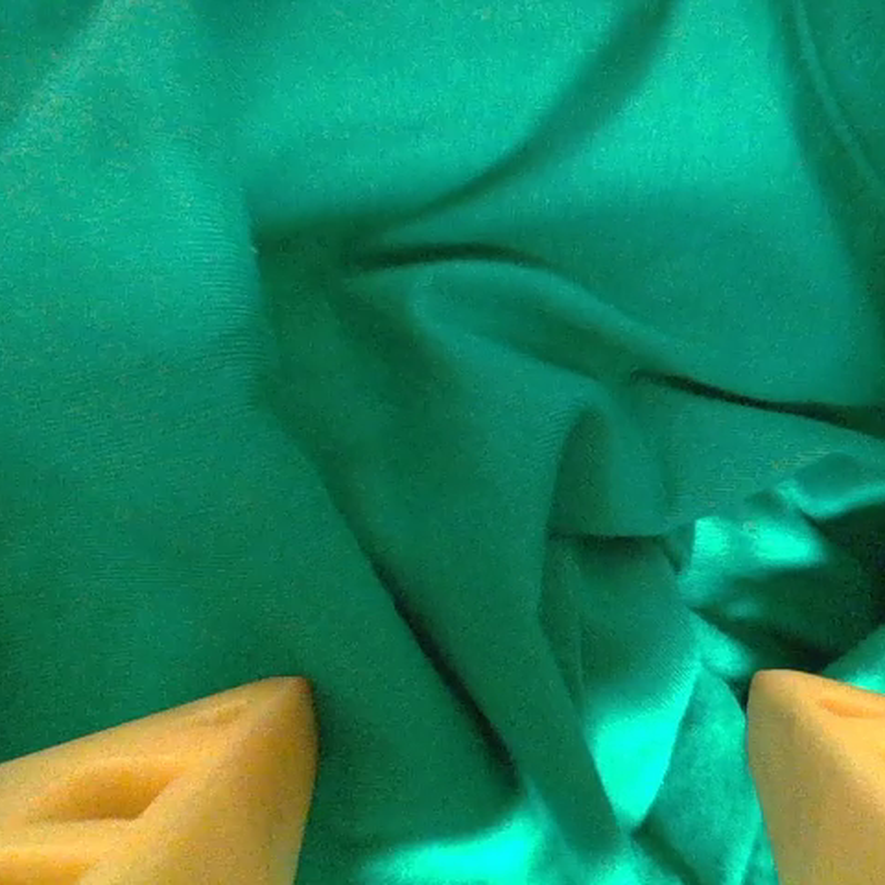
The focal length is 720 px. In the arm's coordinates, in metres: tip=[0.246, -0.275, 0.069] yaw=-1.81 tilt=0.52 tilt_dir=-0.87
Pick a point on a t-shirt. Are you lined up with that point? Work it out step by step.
T-shirt: at (476, 369)
Where the gripper would land: (513, 684)
Gap right in the image ≈ -0.003 m
Gap up in the image ≈ 0.045 m
Image right, in the arm's axes = (cos(yaw), sin(yaw)) = (cos(-1.81), sin(-1.81)) = (-0.237, -0.972)
Image up, in the arm's axes = (-sin(yaw), cos(yaw)) = (0.972, -0.237)
Move = gap right × image right + gap up × image up = -0.003 × (-0.237, -0.972) + 0.045 × (0.972, -0.237) = (0.044, -0.008) m
Target = tip + move = (0.246, -0.275) + (0.044, -0.008) = (0.290, -0.283) m
Distance to move = √(0.044² + (-0.008)²) = 0.045 m
Lined up (within 0.02 m)? 0.045 ≥ 0.02, so no
